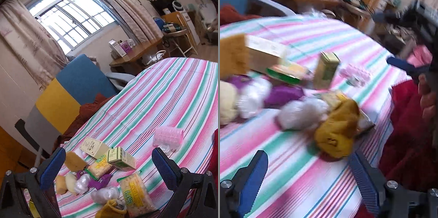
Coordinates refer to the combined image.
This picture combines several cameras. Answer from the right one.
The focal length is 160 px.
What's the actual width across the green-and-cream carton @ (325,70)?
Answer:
about 4 cm
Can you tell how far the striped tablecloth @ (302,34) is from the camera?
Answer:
about 47 cm
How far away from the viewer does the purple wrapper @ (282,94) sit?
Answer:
about 24 cm
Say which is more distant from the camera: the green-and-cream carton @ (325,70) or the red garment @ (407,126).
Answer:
the green-and-cream carton
